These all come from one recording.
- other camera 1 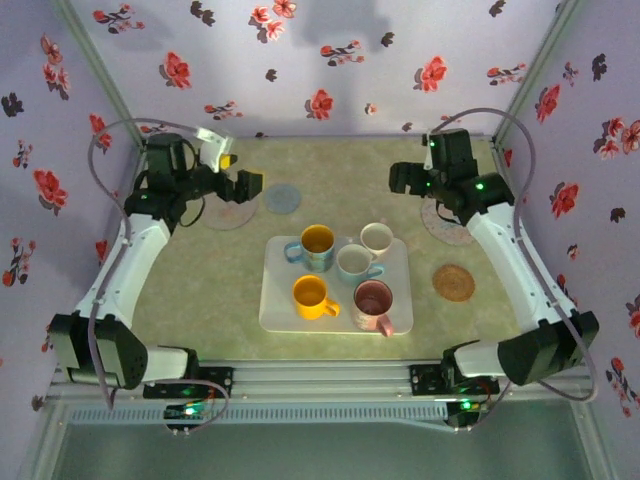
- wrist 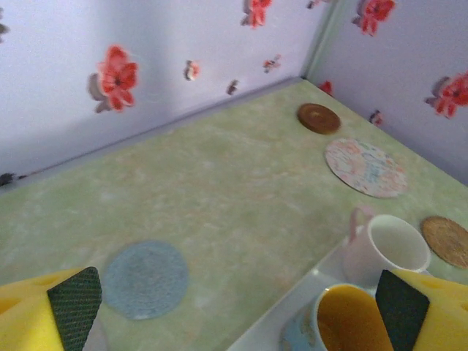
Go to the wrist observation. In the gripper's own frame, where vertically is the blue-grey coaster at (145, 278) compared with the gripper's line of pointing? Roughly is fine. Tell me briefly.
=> It's 229 millimeters down.
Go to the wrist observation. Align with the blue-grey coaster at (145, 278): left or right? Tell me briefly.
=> Pretty sure it's left.
